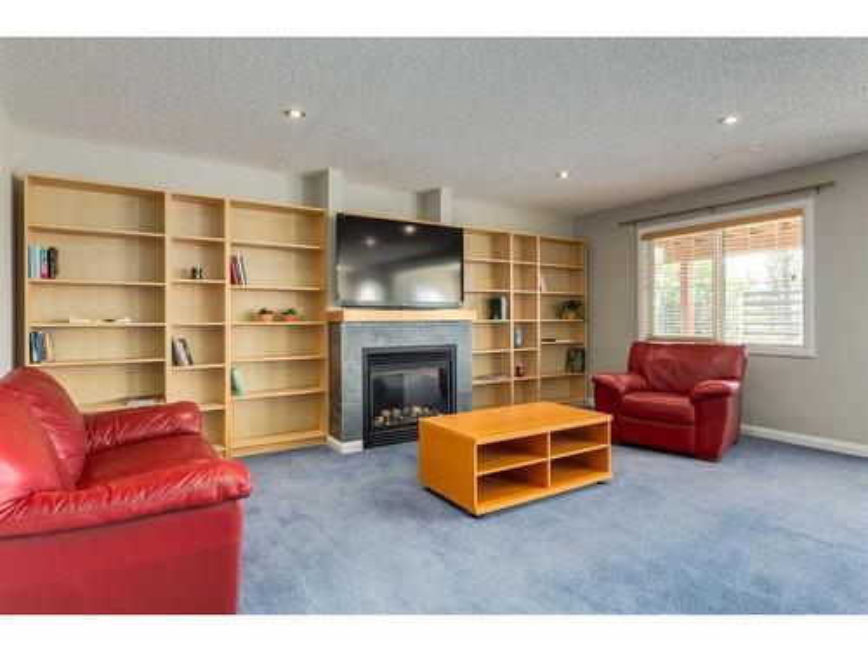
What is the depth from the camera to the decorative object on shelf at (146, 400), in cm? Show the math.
Edge pixels: (122, 402), (163, 399)
Actual size across the view ~ 30.7 cm
Apparent size = sqrt((163 - 122)**2 + (402 - 399)**2) = 41 px
Focal length ~ 490 px
Distance from the camera = focal length * actual size / apparent size = 490 * 30.7 / 41 = 366.9 cm
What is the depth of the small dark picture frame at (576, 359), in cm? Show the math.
Edge pixels: (575, 346), (575, 372)
Actual size across the view ~ 32.4 cm
Apparent size = 372 - 346 = 26 px
Distance from the camera = focal length * actual size / apparent size = 490 * 32.4 / 26 = 610.6 cm
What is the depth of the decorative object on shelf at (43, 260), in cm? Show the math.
Edge pixels: (43, 245), (43, 278)
Actual size across the view ~ 22.0 cm
Apparent size = 278 - 245 = 33 px
Distance from the camera = focal length * actual size / apparent size = 490 * 22.0 / 33 = 326.7 cm
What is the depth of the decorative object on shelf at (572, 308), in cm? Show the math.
Edge pixels: (557, 309), (585, 309)
Actual size across the view ~ 34.8 cm
Apparent size = 585 - 557 = 28 px
Distance from the camera = focal length * actual size / apparent size = 490 * 34.8 / 28 = 609.0 cm
